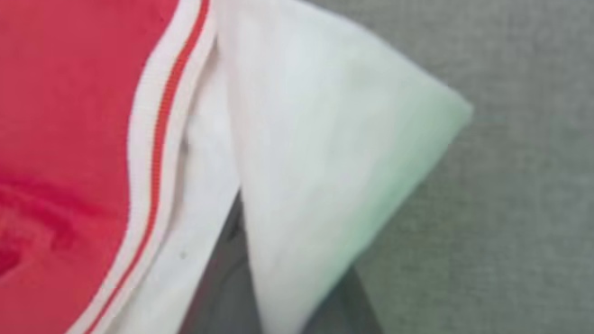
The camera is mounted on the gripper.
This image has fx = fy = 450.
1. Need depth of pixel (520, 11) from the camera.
Approx. 5.8 inches.
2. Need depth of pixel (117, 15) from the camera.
Approx. 5.3 inches.
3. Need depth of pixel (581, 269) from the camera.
Approx. 5.3 inches.
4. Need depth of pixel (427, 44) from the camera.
Approx. 5.7 inches.
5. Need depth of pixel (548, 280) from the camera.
Approx. 5.3 inches.
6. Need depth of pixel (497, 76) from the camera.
Approx. 5.7 inches.
